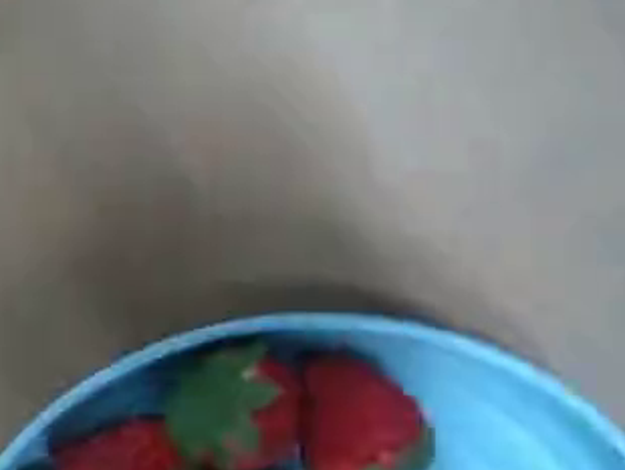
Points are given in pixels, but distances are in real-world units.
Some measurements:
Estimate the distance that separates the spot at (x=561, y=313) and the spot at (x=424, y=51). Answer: 0.075 m
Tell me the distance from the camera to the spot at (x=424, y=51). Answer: 0.194 m
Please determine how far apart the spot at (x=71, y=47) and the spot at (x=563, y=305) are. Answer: 0.140 m
